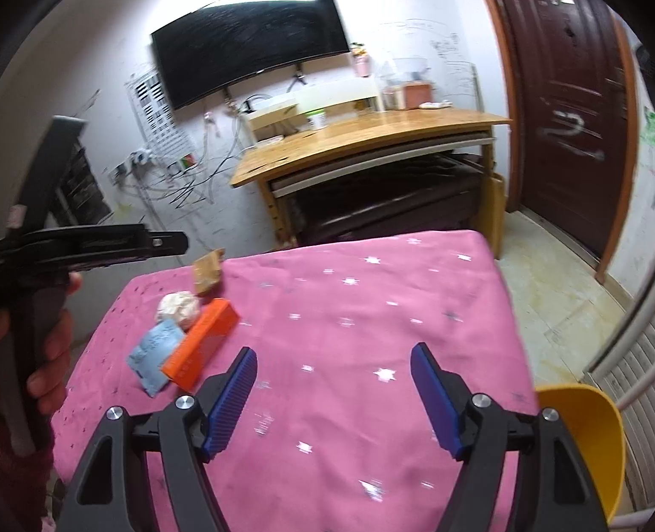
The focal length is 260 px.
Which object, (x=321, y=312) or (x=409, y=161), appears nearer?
(x=321, y=312)

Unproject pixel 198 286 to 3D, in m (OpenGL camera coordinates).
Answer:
(-0.148, -0.021, -0.275)

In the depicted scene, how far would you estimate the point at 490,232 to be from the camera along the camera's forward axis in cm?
111.0

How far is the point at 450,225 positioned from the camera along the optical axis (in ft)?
3.575

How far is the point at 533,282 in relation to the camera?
39.48 inches

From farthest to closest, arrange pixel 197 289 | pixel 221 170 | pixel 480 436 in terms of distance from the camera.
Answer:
pixel 221 170, pixel 197 289, pixel 480 436

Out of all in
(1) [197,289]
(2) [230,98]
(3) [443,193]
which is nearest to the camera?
(1) [197,289]

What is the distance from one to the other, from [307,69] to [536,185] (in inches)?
60.89

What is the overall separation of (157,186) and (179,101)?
51.3cm

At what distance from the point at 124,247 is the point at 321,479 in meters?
0.174

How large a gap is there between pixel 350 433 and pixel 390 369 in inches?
1.98

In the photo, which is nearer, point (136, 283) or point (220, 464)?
point (220, 464)

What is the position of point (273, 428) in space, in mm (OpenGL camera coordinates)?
(-36, -107, -147)

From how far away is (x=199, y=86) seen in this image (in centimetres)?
97.4

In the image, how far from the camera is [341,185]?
114.2 centimetres

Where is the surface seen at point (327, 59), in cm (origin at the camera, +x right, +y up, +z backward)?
(-0.5, 112.0, -108.4)

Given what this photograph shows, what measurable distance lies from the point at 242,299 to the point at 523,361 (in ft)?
0.849

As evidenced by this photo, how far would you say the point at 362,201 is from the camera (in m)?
0.981

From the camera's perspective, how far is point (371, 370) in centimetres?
16.5

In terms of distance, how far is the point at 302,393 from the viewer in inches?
6.47

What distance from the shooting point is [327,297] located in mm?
231

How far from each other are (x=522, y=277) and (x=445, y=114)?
87.0cm
